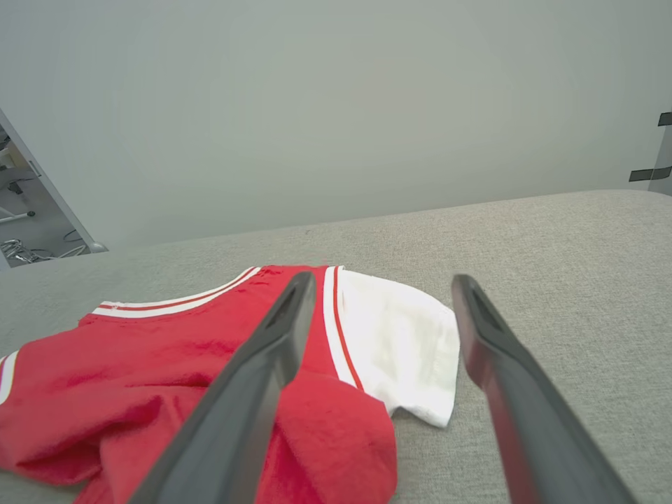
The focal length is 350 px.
### the camera and the spot at [327, 142] more than 0.31m apart?
yes

### Find out if the spot at [303, 290] is farther than 0.05m from the camera
yes

### How far away does the spot at [614, 132] sit from the point where this was shot?
0.491m

### The spot at [122, 423] or the spot at [658, 106]: which one is farther away from the camera?
the spot at [658, 106]

### What's the distance from my viewpoint to the spot at [519, 20]?
0.438m

### Compute the depth of the spot at [358, 161] in camera coordinates.
0.606m

